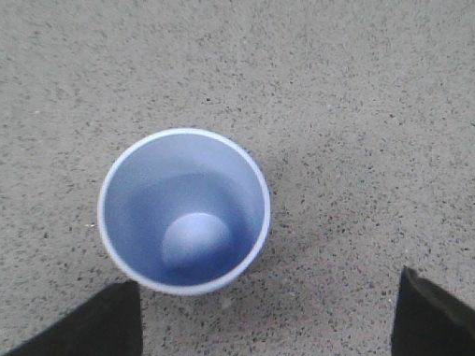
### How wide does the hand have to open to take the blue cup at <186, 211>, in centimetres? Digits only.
7.8

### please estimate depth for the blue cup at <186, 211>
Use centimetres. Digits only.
31.1

